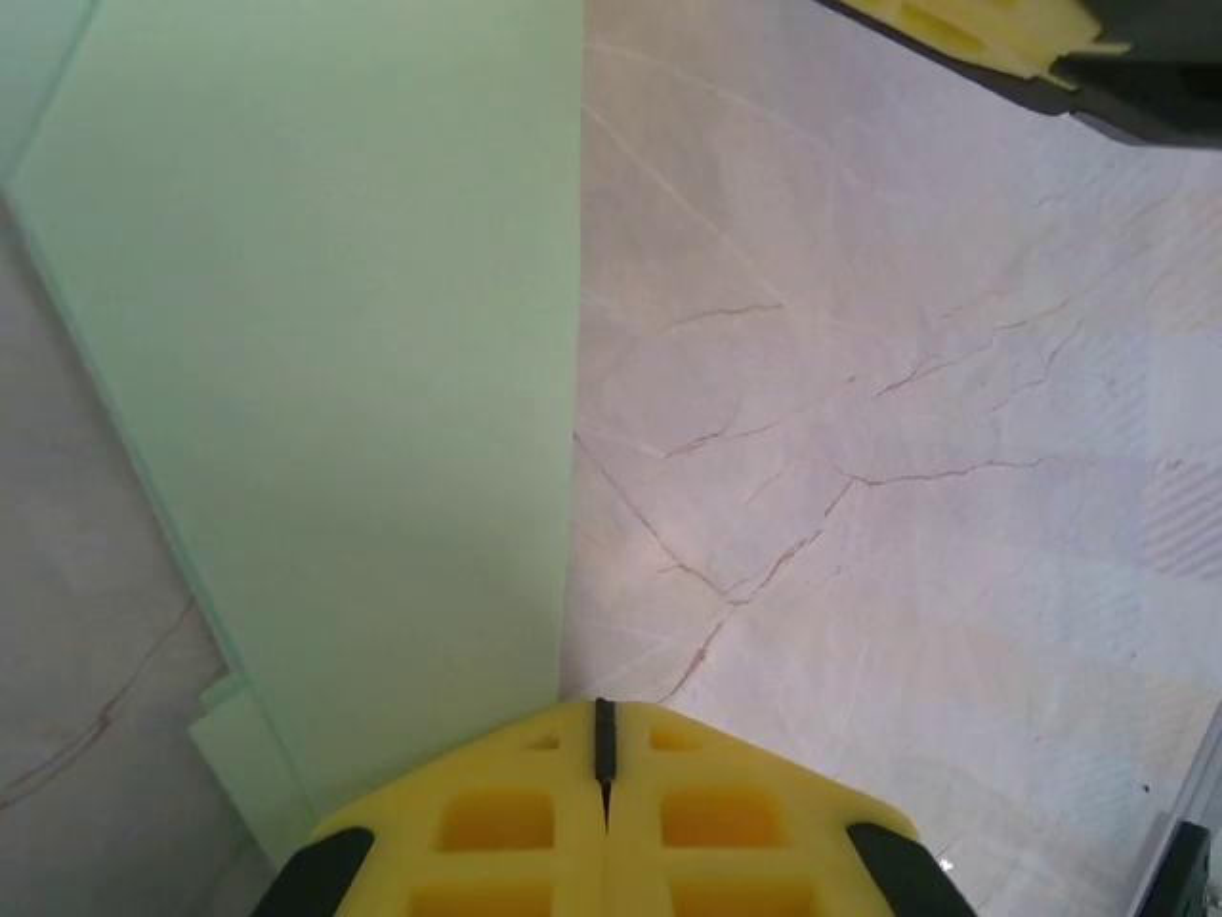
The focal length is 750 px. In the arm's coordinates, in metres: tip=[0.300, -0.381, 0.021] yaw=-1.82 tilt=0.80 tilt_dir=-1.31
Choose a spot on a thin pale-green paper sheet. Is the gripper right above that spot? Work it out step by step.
Thin pale-green paper sheet: at (294, 209)
Spot straight below the gripper: (587, 735)
Offset right in the image ≈ -0.035 m
Offset up in the image ≈ 0.060 m
Image right, in the arm's axes = (cos(yaw), sin(yaw)) = (cos(-1.82), sin(-1.82)) = (-0.247, -0.969)
Image up, in the arm's axes = (-sin(yaw), cos(yaw)) = (0.969, -0.247)
Move = offset right * image right + offset up * image up = -0.035 * (-0.247, -0.969) + 0.060 * (0.969, -0.247) = (0.067, 0.019) m
Goal = tip + move = (0.300, -0.381) + (0.067, 0.019) = (0.367, -0.362) m
Length of the move = sqrt(0.067^2 + 0.019^2) = 0.070 m
Lined up (within 0.02 m)? 0.070 >= 0.02, so no
